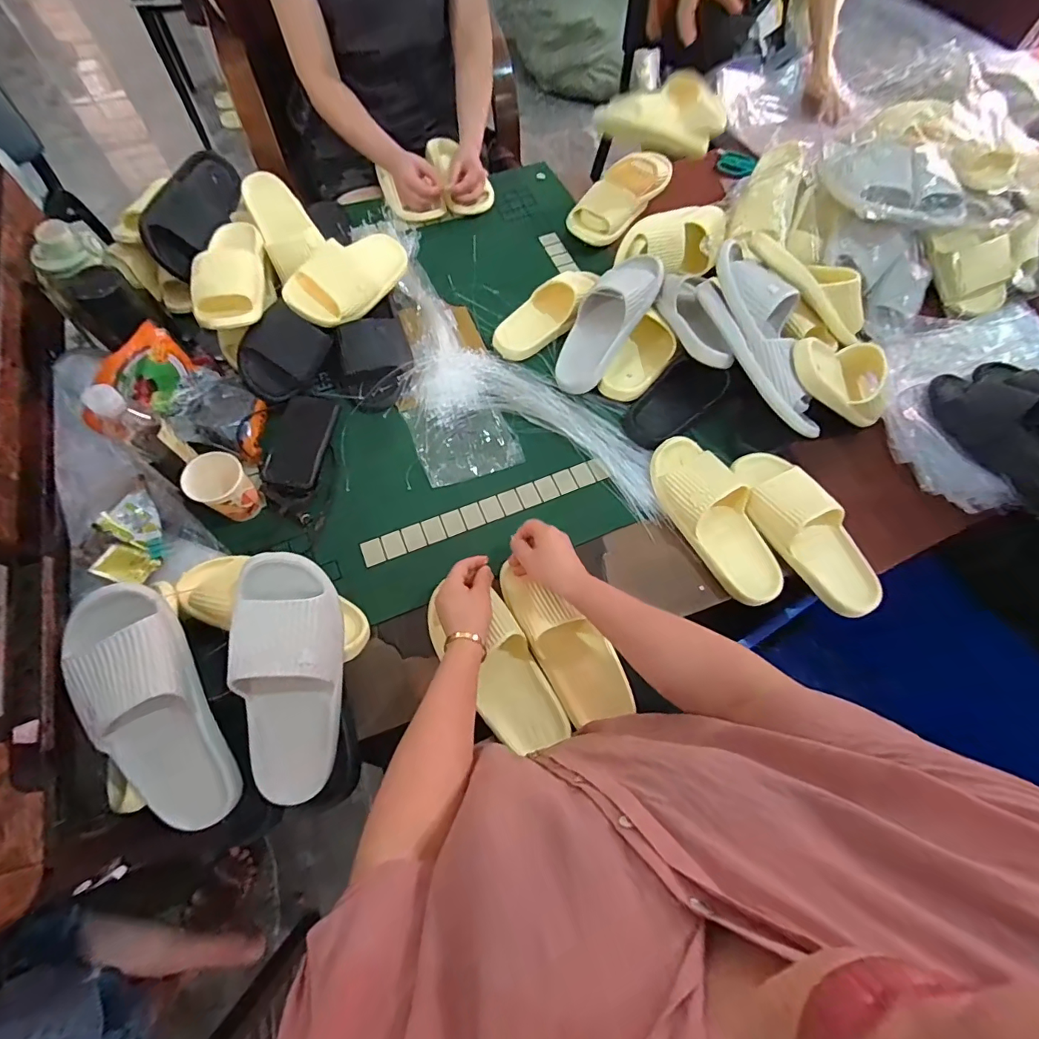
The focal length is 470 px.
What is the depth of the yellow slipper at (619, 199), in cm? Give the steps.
Edges: (659, 154), (580, 241)
Actual size across the line of sight ~ 23.9 cm
Size in the image = sqrt((659 - 580)**2 + (241 - 154)**2) = 118 px
Distance from the camera = focal length * actual size / size in the image = 470 * 23.9 / 118 = 95.2 cm
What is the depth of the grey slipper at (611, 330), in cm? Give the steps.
Edges: (650, 256), (559, 387)
Actual size across the line of sight ~ 25.9 cm
Size in the image = sqrt((650 - 559)**2 + (387 - 256)**2) = 160 px
Distance from the camera = focal length * actual size / size in the image = 470 * 25.9 / 160 = 76.1 cm
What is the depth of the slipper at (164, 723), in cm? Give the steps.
Edges: (97, 588), (192, 830)
Actual size across the line of sight ~ 27.1 cm
Size in the image = sqrt((192 - 97)**2 + (830 - 588)**2) = 260 px
Distance from the camera = focal length * actual size / size in the image = 470 * 27.1 / 260 = 49.0 cm
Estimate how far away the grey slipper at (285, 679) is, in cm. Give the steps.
Edges: (285, 552), (285, 807)
Actual size across the line of sight ~ 28.0 cm
Size in the image = 807 - 552 = 255 px
Distance from the camera = focal length * actual size / size in the image = 470 * 28.0 / 255 = 51.6 cm
